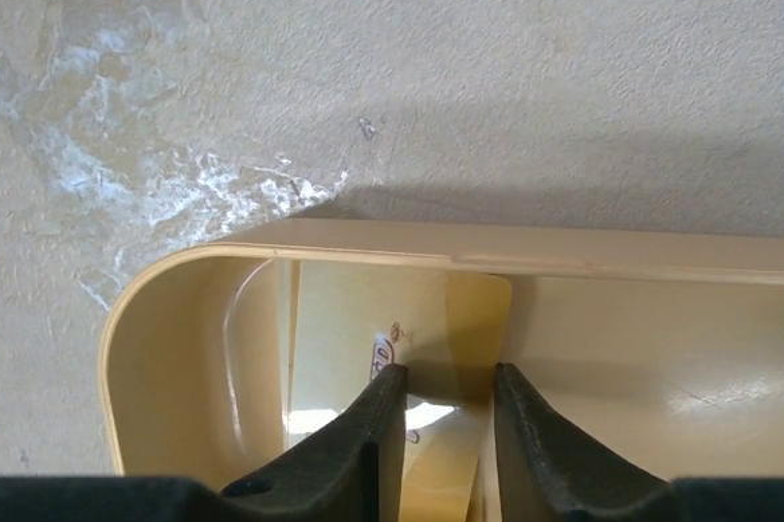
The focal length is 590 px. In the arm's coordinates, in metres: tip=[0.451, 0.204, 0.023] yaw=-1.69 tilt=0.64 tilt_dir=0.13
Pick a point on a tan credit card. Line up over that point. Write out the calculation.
Tan credit card: at (419, 318)
Going straight down, the gripper lands at: (452, 370)
Offset right in the image: about -0.009 m
Offset up in the image: about 0.014 m
Image right, in the arm's axes = (cos(yaw), sin(yaw)) = (cos(-1.69), sin(-1.69)) = (-0.119, -0.993)
Image up, in the arm's axes = (-sin(yaw), cos(yaw)) = (0.993, -0.119)
Move = offset right * image right + offset up * image up = -0.009 * (-0.119, -0.993) + 0.014 * (0.993, -0.119) = (0.015, 0.007) m
Goal = tip + move = (0.451, 0.204) + (0.015, 0.007) = (0.466, 0.211) m
Length of the move = sqrt(0.015^2 + 0.007^2) = 0.017 m
Lined up already (within 0.02 m)? 0.017 < 0.02, so yes
